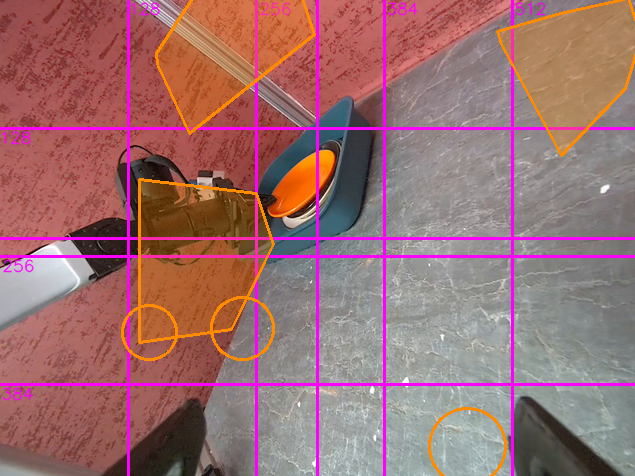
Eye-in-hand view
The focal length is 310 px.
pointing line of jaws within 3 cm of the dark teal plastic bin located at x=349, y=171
Nope
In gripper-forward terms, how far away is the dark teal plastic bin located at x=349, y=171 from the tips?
41.5 cm more.
